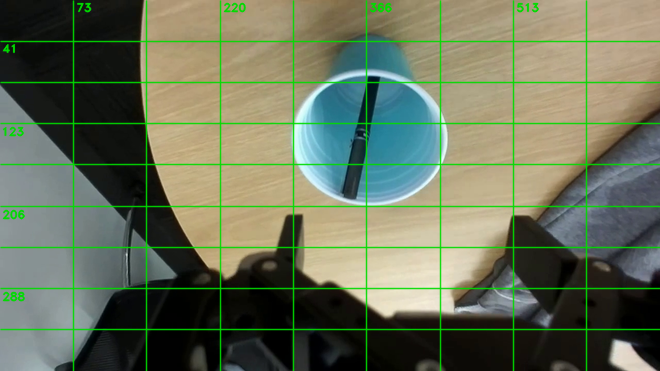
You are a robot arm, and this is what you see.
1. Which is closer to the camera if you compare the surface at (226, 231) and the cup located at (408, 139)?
the cup located at (408, 139)
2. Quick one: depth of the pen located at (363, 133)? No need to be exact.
0.27 m
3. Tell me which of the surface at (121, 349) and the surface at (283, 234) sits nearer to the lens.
the surface at (283, 234)
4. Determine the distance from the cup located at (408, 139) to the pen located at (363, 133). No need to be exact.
0.04 m
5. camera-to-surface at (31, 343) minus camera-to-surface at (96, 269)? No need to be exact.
-0.23 m
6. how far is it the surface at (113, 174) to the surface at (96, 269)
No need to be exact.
0.33 m
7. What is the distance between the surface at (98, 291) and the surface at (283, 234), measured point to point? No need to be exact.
1.35 m
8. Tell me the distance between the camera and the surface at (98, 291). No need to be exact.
1.22 m
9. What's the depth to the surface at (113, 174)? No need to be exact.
1.34 m
